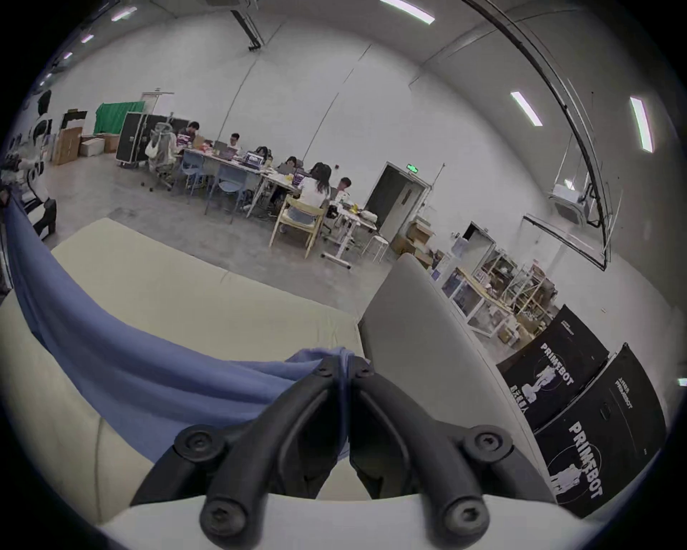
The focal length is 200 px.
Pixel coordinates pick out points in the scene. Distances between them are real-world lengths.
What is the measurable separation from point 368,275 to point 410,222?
3459 mm

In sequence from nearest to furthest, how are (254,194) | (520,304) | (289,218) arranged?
1. (289,218)
2. (254,194)
3. (520,304)

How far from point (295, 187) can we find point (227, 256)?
153.5 cm

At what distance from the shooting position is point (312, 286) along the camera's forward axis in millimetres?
2258

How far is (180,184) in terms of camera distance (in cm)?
291.0

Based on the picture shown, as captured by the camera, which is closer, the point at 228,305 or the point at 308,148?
the point at 228,305

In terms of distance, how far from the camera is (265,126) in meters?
4.118

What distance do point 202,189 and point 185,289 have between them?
11.902 ft

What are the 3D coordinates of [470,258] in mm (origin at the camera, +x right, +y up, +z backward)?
(5166, 677, -7241)

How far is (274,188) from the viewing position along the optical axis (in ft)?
11.298

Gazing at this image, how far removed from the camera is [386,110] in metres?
4.211

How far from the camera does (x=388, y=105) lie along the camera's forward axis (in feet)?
13.579

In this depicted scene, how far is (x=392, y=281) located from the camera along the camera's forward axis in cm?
102.4

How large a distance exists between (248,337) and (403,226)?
606.0cm

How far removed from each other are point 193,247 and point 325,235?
2.553 meters

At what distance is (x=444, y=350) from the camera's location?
560mm

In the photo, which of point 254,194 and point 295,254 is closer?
point 295,254

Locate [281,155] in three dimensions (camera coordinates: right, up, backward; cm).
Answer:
(-161.7, 313.9, -457.9)

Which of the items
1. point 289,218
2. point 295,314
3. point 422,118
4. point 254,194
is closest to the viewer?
point 295,314

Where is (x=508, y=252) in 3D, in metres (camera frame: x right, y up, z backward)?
(7.204, 0.993, -6.963)

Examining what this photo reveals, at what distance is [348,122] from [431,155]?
256.7 centimetres

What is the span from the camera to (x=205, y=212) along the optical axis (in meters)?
2.436

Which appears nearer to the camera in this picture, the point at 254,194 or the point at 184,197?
the point at 184,197
